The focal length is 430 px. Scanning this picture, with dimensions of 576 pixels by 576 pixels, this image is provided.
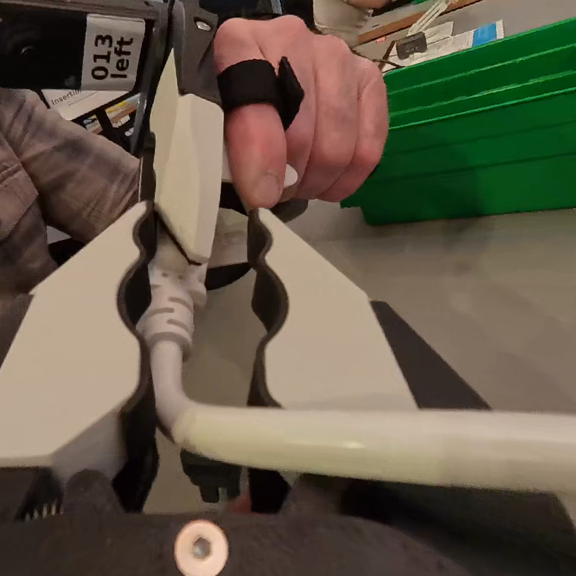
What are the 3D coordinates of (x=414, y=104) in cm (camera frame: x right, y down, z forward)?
(14.8, -23.1, 56.4)

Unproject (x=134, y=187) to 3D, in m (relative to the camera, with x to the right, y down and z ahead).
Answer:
(-0.165, -0.108, 0.429)

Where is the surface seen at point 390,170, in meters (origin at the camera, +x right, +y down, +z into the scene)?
(0.087, -0.111, 0.420)

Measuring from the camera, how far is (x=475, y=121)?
14.49 inches

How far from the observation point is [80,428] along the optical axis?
0.063 meters

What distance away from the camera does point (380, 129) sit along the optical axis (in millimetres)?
207

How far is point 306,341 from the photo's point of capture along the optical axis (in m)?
0.087

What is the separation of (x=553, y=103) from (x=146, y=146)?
30.2 centimetres

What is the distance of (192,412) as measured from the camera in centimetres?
8.3

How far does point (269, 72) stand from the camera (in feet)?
0.512

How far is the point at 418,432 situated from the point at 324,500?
0.016 m

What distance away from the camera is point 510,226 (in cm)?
40.5

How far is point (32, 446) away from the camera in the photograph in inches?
2.35

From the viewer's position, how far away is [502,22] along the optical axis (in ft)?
3.997
